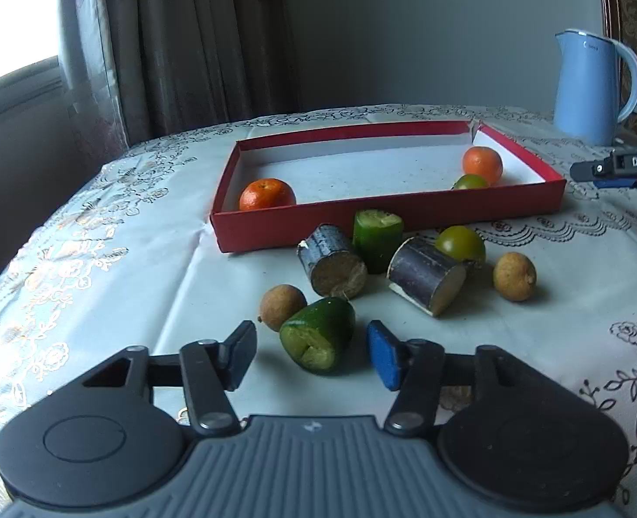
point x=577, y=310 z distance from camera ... 16 cm
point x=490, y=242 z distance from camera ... 23 cm
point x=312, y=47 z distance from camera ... 111 cm
